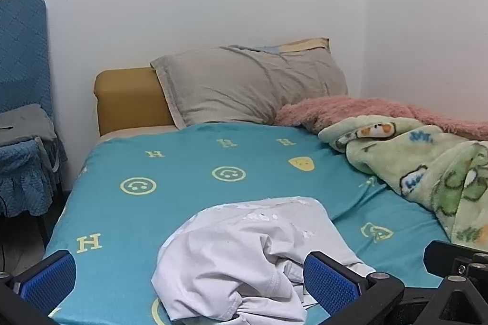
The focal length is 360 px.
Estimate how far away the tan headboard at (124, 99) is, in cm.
133.8
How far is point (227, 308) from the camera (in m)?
0.355
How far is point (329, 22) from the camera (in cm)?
133.5
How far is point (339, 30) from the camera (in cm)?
134.6
